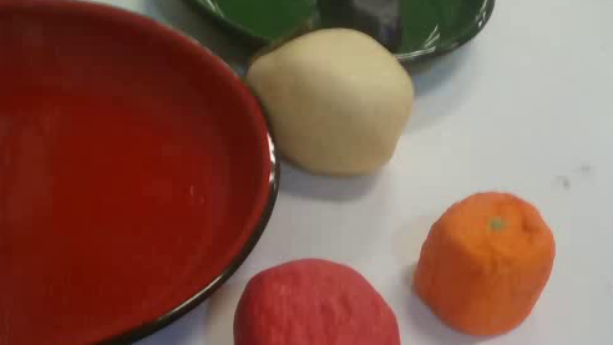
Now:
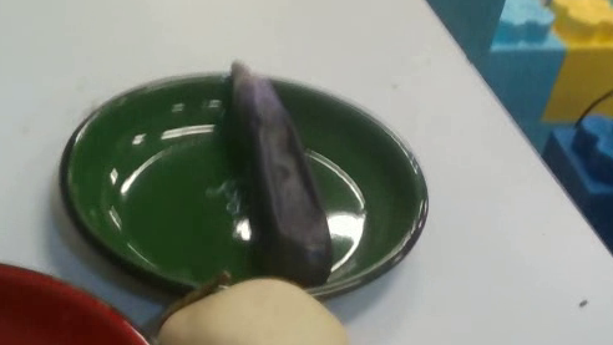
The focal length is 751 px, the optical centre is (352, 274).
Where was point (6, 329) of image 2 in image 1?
[115, 61]
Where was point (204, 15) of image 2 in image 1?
out of view
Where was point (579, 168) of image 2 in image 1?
out of view
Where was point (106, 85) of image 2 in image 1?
out of view
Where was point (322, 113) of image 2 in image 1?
out of view
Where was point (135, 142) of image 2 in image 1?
out of view
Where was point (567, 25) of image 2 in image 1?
out of view
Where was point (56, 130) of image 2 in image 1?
out of view
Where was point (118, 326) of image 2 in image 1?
[212, 62]
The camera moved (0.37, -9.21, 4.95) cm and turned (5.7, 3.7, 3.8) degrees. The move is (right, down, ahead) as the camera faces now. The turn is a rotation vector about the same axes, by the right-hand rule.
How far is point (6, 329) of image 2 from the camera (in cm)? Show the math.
Match in image 1: (115, 61)
Lens distortion: small
Corrected for the turn = (115, 61) rotated by (-5.7, -3.7, -3.8) degrees = (55, 153)
Disparity in y = 153 - 329 = -176 px
Pixels from centre = 153 - 274 = -121 px
Depth = (focal length * move down - pixels from centre * move ahead) / disparity = (751 * (-9.21) - (-121) * 4.95) / (-176) = (-6916.71 - (-598.95)) / (-176) = -6317.76 / (-176) = 35.9 cm
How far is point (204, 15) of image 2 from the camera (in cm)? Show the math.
Match in image 1: out of view, so can't triangulate
Depth ~ 67.2 cm
